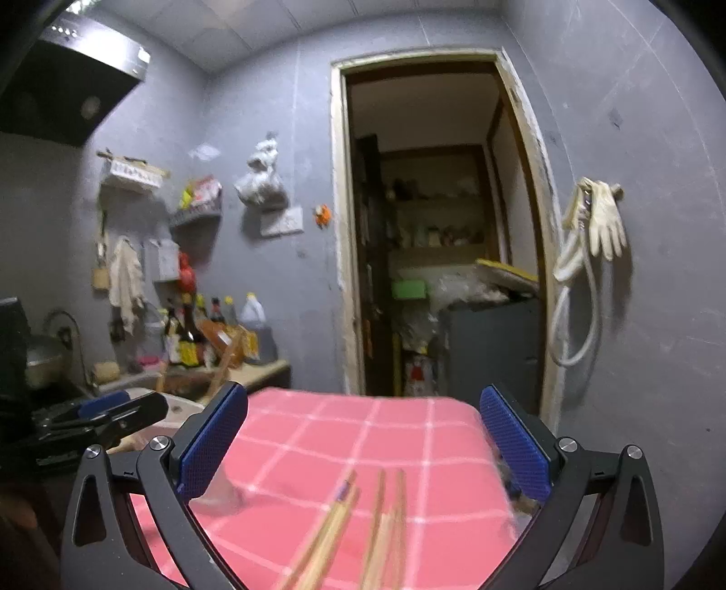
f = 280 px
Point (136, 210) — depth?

Point (136, 210) has a depth from the camera of 79.6 cm.

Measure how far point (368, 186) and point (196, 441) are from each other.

Measured in 3D, the distance from point (368, 186) to point (196, 441) is 177.4 cm.

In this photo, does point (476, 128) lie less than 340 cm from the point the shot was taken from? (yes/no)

Yes.

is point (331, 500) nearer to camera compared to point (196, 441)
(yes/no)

No.

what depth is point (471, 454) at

Point (471, 454) lies at roughly 33.3 cm from the camera.

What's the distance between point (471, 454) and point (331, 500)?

The distance separating point (471, 454) and point (331, 500) is roughly 20.4 cm.

